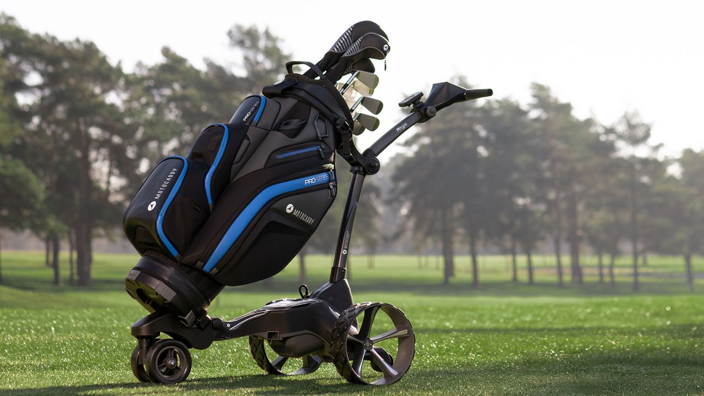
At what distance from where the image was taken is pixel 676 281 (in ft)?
247

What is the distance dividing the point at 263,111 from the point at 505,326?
29.9 ft

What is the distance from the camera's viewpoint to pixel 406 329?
17.6ft

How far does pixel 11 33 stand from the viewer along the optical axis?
41531 millimetres

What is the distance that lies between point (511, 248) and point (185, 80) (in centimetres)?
3275

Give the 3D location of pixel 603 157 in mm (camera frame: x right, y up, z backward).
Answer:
(23253, 3736, -66000)

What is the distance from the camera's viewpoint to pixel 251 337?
543cm

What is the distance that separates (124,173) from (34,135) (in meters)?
6.54

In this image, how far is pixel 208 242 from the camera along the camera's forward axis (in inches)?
183

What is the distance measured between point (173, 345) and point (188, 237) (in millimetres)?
780

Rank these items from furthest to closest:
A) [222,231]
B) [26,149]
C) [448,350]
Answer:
[26,149] → [448,350] → [222,231]

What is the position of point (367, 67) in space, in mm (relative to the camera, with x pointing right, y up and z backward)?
(125, 1079, -5922)

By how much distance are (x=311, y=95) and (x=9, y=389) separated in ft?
9.08

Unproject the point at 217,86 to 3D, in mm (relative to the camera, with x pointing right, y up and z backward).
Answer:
(-9567, 7963, -50812)

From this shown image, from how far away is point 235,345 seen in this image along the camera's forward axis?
7.85 m

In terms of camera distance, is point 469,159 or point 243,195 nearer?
point 243,195

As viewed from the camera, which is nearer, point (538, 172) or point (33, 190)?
point (33, 190)

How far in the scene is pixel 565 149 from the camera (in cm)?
6456

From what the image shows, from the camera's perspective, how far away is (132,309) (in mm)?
13445

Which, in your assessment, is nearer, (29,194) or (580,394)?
(580,394)

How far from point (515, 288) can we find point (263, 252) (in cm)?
5645

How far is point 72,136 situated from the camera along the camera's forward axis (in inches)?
1822

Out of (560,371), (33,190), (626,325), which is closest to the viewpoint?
(560,371)
